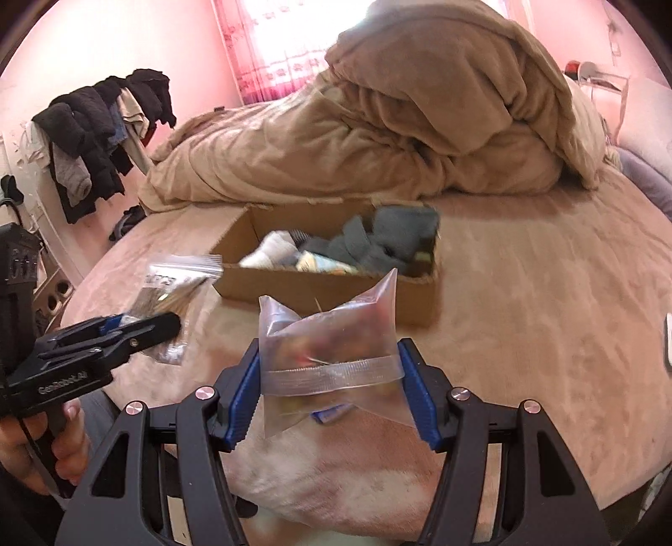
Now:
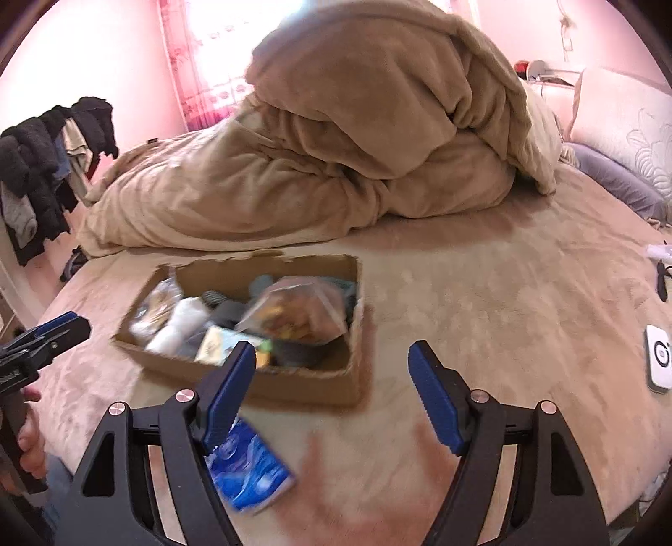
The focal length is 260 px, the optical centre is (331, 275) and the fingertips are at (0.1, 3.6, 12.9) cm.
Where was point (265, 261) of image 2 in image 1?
[354, 205]
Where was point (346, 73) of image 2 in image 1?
[426, 62]
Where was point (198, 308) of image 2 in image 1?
[288, 240]
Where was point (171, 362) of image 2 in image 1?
[270, 275]
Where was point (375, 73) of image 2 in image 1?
[449, 65]
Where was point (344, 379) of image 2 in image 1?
[429, 287]
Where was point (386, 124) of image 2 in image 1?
[456, 107]
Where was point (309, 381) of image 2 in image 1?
[400, 286]
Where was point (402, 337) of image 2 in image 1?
[463, 281]
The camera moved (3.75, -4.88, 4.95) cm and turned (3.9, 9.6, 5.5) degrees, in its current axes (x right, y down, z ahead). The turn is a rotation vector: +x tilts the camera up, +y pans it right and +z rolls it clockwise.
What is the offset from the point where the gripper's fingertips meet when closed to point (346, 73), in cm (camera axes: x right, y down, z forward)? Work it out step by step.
In image 1: (426, 62)
Lens distortion: too large to triangulate
Depth ≈ 21.2 cm
Right of the camera ≈ 1.6 cm
Down from the camera ≈ -21.3 cm
From the fingertips = (right, down, depth) - fingertips = (1.6, -21.3, 21.2) - (0.1, 3.6, 12.9) = (1.5, -24.9, 8.3) cm
Would closing now pinch that exact spot? no
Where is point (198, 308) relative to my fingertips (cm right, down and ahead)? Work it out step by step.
In image 1: (288, 240)
Lens distortion: too large to triangulate
Depth ≈ 25.2 cm
Right of the camera ≈ -14.3 cm
Down from the camera ≈ 3.5 cm
From the fingertips = (right, down, depth) - fingertips = (-14.3, 3.5, 25.2) - (0.1, 3.6, 12.9) = (-14.4, -0.1, 12.3) cm
Would closing now pinch that exact spot? no
